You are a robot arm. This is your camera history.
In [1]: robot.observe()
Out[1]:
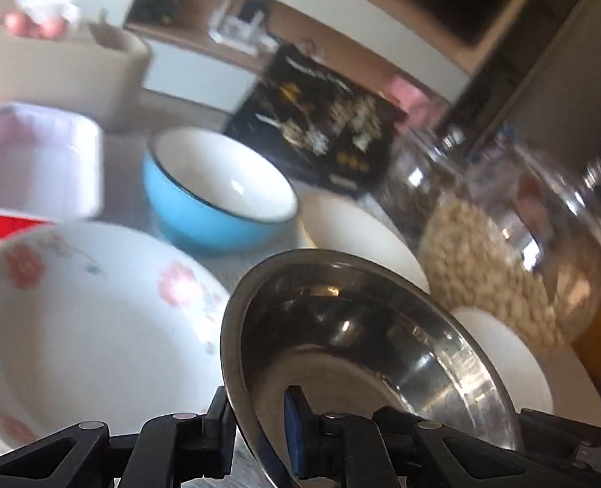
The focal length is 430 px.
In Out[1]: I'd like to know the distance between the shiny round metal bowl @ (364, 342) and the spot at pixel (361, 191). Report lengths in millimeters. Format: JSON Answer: {"answer_mm": 469}
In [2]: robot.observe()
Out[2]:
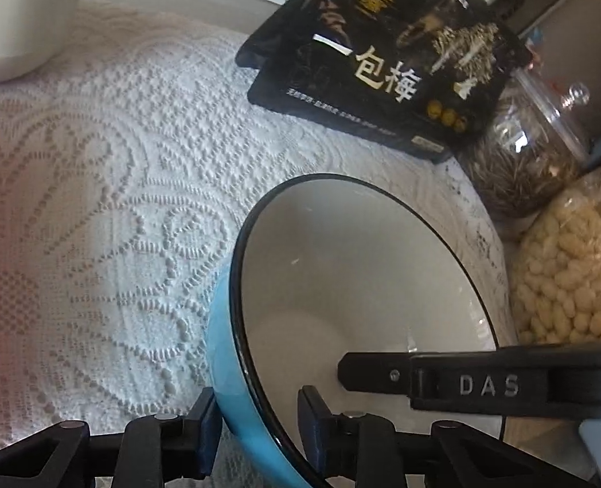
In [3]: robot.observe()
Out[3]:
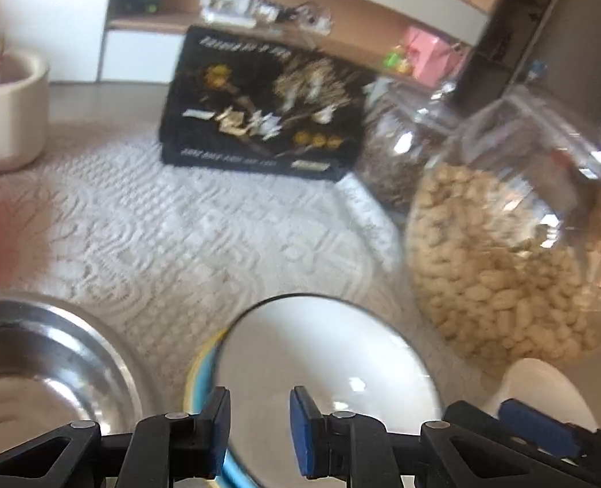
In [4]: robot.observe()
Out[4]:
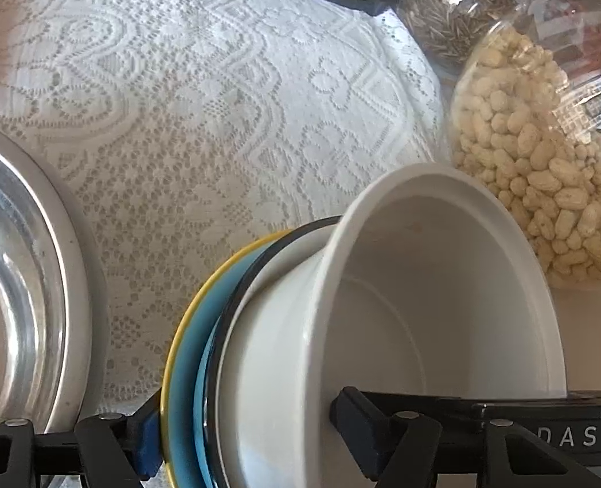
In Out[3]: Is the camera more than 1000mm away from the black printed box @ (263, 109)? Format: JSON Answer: {"answer": false}
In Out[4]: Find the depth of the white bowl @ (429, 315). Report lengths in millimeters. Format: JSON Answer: {"answer_mm": 177}
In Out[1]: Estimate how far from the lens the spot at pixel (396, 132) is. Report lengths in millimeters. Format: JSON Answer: {"answer_mm": 642}
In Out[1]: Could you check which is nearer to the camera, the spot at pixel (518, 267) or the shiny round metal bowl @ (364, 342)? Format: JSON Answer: {"answer": "shiny round metal bowl @ (364, 342)"}
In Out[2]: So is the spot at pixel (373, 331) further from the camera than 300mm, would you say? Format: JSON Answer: {"answer": false}
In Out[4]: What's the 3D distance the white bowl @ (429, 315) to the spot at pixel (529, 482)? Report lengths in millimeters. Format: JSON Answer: {"answer_mm": 116}
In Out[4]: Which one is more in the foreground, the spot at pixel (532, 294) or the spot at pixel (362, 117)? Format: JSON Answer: {"answer": "spot at pixel (532, 294)"}
